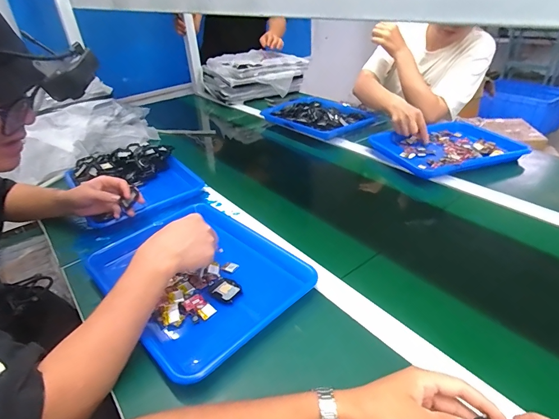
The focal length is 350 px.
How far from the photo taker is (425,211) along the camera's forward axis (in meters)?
1.19

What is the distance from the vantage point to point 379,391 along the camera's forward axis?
33.1 centimetres

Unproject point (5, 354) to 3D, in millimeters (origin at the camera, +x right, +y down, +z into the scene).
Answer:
(-299, 159, 379)

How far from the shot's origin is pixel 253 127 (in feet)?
4.70

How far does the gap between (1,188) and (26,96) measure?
409 millimetres

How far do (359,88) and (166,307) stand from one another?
807 mm

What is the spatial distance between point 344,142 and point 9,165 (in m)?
0.76

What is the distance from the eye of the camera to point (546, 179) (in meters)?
0.80

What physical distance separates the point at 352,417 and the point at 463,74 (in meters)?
1.04

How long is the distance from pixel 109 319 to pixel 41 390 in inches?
3.67

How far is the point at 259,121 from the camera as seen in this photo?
143.8 cm

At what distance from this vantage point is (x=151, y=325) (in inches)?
18.92

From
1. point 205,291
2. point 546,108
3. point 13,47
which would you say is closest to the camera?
point 13,47

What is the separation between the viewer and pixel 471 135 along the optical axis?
0.97 metres

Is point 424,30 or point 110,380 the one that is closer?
point 110,380

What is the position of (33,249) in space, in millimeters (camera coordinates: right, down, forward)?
(-1029, 169, 1456)

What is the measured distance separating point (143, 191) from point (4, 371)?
1.631 ft

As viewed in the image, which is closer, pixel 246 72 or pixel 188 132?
pixel 188 132

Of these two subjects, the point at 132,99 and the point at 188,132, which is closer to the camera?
the point at 188,132

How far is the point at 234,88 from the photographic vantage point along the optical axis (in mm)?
1316

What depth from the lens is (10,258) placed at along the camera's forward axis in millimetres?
1478

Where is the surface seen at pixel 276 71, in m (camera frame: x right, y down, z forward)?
(-0.012, -0.525, 1.332)

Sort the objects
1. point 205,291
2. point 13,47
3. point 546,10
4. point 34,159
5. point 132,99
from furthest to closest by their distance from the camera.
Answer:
point 132,99
point 34,159
point 205,291
point 13,47
point 546,10
